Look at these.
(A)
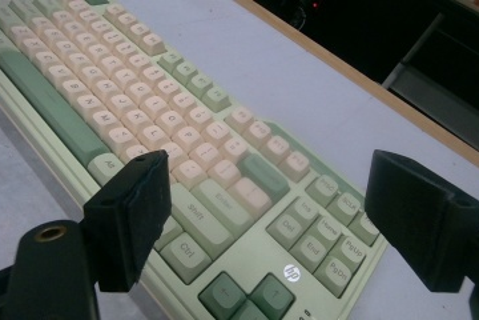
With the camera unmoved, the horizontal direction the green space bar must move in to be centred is right.
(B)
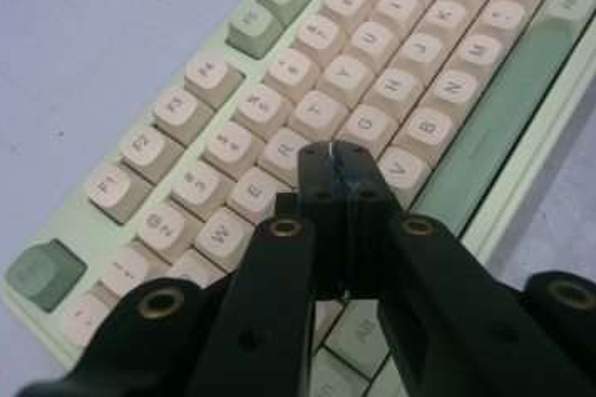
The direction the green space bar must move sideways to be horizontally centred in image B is left.
